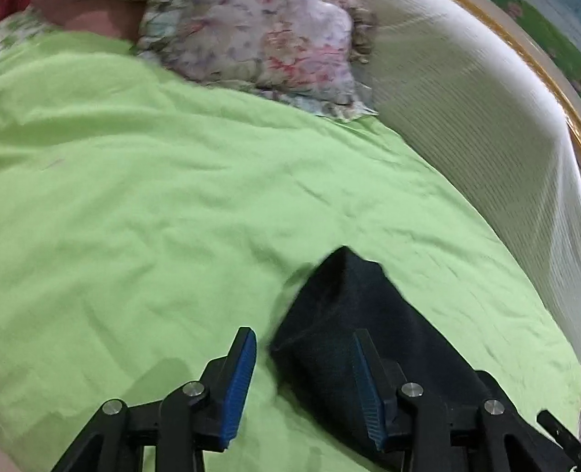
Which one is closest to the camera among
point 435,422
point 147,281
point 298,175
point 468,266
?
point 435,422

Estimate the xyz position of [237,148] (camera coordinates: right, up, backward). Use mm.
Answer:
(-53, 89, -277)

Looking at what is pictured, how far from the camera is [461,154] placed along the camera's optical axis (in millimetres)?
514

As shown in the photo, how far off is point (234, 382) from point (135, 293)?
95 mm

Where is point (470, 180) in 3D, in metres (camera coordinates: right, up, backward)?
(0.388, 0.129, -0.525)

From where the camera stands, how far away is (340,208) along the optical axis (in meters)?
0.318

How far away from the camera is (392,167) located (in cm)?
46.4

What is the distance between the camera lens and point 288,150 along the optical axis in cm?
32.4

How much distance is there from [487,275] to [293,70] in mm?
470

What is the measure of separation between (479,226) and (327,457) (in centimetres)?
53.2

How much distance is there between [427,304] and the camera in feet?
1.000

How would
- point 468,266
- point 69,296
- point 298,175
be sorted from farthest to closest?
point 468,266 → point 298,175 → point 69,296

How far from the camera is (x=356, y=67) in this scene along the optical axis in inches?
20.77

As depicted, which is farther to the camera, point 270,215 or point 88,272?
point 270,215

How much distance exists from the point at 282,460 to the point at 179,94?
0.338 meters

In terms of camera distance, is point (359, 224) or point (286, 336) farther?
point (359, 224)

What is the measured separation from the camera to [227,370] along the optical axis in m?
0.086

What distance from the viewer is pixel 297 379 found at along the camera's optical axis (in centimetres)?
16.4

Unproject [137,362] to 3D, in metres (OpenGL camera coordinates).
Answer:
(-0.078, -0.062, -0.118)

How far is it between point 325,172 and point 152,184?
0.693ft

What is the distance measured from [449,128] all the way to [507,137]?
0.131 meters

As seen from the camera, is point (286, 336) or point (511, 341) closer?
point (286, 336)

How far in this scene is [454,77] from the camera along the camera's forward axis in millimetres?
449
